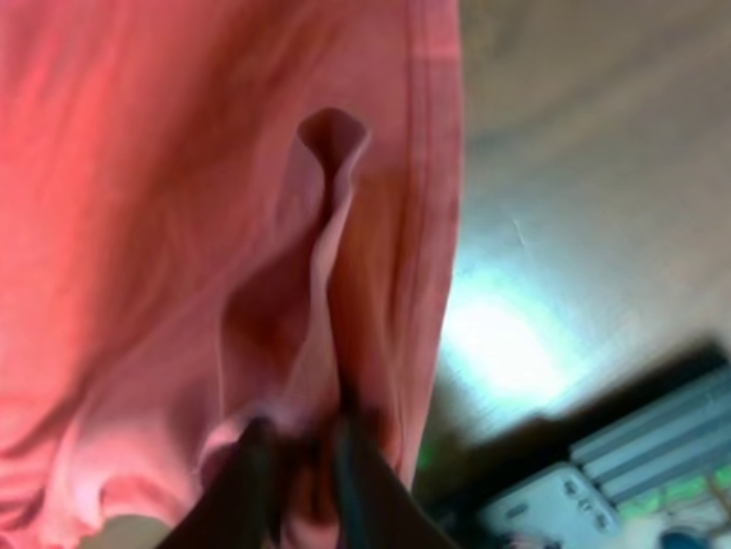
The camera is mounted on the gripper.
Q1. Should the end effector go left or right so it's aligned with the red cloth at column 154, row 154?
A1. left

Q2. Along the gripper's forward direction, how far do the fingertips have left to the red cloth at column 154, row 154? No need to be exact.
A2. 19 centimeters

